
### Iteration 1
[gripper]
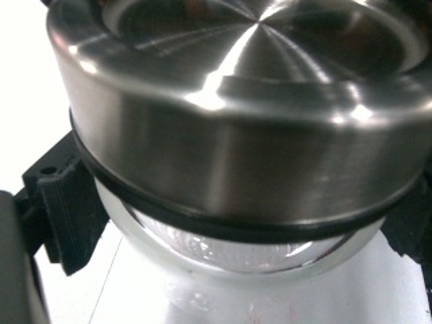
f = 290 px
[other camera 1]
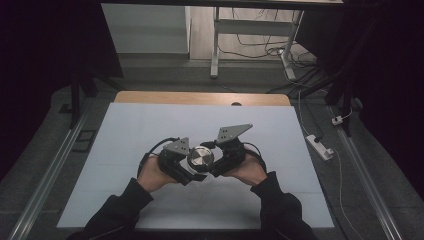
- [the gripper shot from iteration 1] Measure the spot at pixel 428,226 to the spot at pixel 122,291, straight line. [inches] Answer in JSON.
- {"answer_in": 6.3}

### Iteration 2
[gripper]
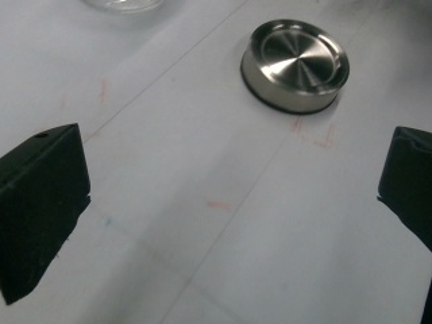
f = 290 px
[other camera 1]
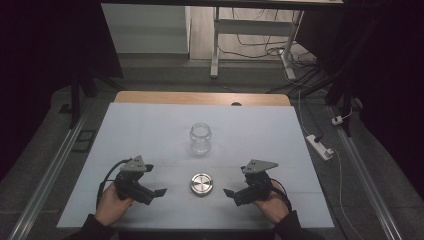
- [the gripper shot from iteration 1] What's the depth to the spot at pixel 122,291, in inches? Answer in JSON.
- {"answer_in": 6.8}
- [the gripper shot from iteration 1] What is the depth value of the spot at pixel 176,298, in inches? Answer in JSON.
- {"answer_in": 6.7}
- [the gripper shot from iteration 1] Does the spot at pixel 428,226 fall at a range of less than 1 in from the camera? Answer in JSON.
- {"answer": false}
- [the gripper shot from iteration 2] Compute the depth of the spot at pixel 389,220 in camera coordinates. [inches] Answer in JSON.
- {"answer_in": 6.7}
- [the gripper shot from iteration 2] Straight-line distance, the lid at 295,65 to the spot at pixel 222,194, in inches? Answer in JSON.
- {"answer_in": 4.0}
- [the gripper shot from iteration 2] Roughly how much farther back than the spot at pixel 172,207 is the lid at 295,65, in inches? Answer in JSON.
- {"answer_in": 1.5}
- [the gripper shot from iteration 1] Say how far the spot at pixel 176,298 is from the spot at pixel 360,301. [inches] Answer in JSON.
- {"answer_in": 4.5}
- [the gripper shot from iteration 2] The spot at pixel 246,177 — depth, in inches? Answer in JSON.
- {"answer_in": 6.7}
